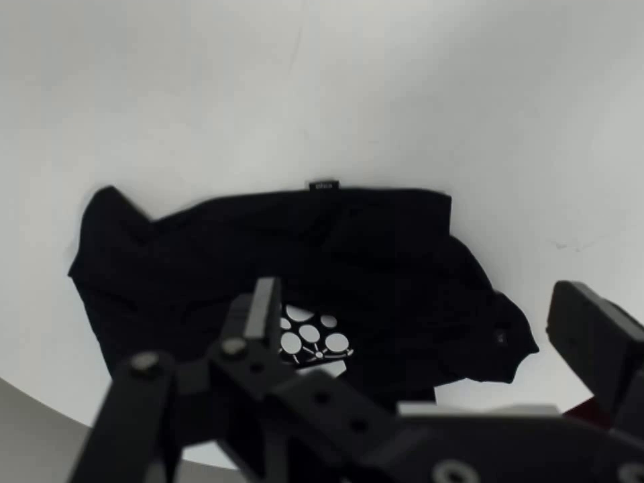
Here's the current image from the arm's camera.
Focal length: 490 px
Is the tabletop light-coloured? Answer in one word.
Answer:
Yes
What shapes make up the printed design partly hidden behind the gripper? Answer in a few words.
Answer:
white circles and ovals
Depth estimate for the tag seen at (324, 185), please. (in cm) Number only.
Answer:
42.1
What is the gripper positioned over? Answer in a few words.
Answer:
a piece of black fabric
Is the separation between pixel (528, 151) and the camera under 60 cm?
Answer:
Yes
